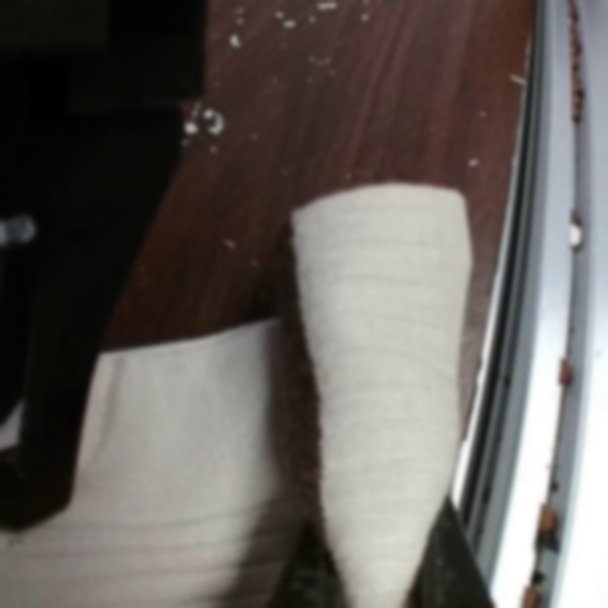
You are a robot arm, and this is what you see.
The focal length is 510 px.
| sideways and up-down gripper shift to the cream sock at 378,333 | 0.00m to the left, then 0.04m up |
